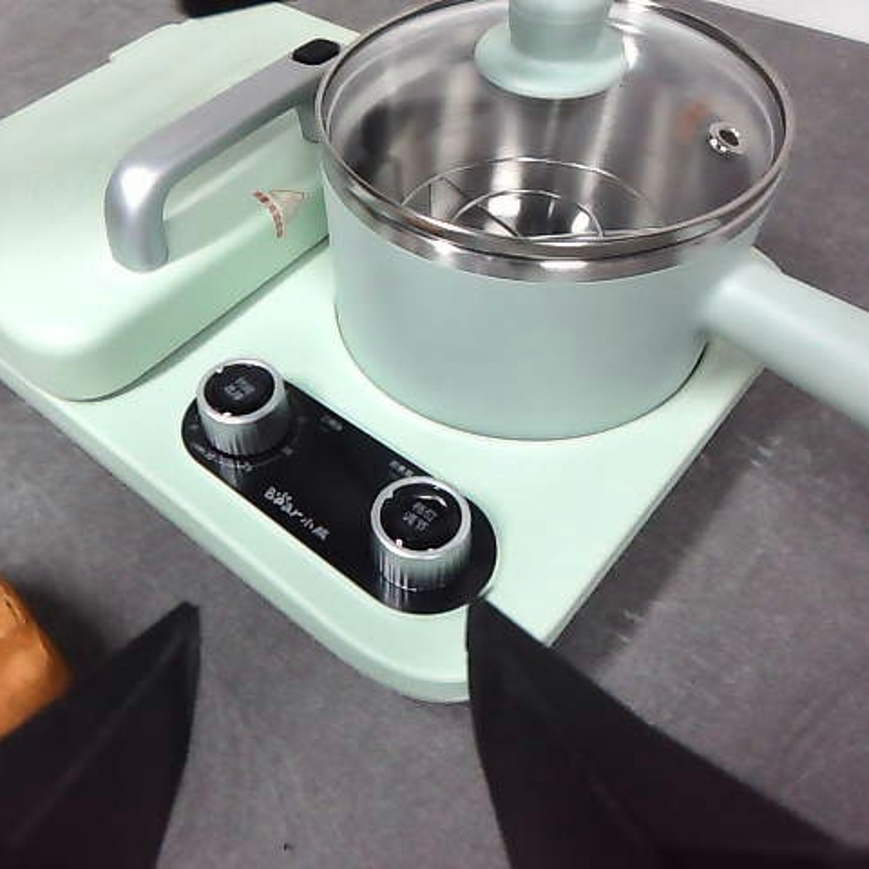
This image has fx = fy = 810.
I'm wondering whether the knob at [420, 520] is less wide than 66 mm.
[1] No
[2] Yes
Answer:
2
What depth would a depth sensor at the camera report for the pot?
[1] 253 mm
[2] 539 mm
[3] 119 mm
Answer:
1
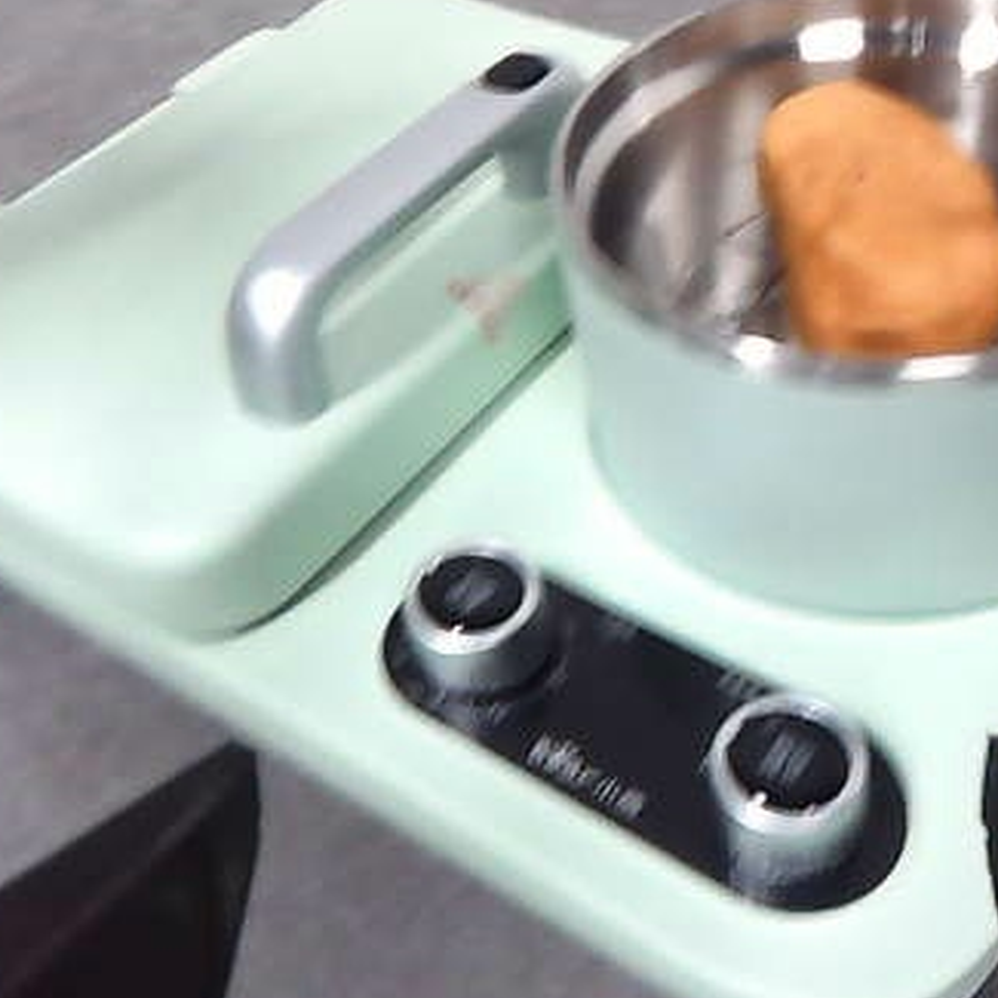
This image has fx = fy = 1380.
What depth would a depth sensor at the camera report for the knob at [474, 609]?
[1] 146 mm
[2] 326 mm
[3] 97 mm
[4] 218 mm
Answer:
2
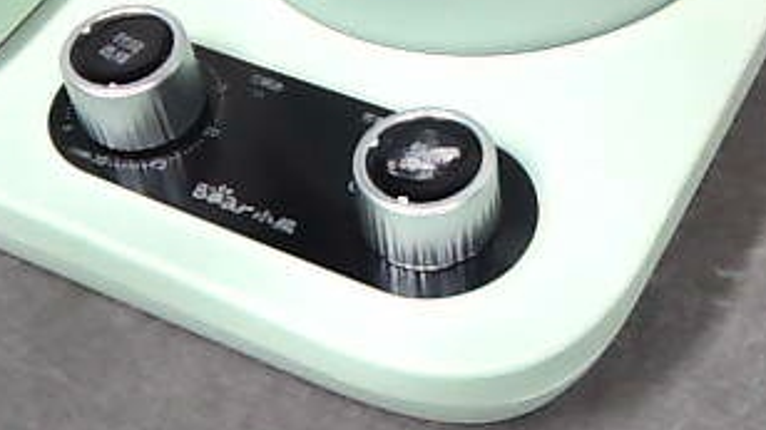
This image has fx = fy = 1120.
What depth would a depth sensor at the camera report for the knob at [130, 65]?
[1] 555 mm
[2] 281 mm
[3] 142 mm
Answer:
2
